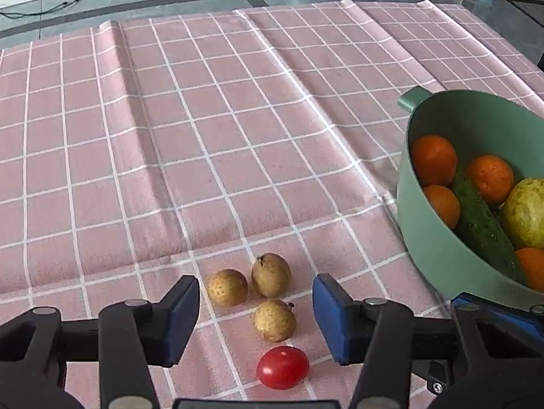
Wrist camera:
Q: If a robot told to pick up whichever of the small tan fruit @ (274, 318) or the yellow-green fruit @ (535, 210) is on the right grabbed the wrong one, which did it grab?
A: the small tan fruit
Q: Which way, right or left, would the yellow-green fruit @ (535, 210) travel in the picture if someone kicked it straight away from the red tomato @ (283, 366)?
A: right
Q: Which side of the photo, top or bottom, should a crop start from so that the yellow-green fruit @ (535, 210) disappears before the small tan fruit @ (274, 318)?
A: top
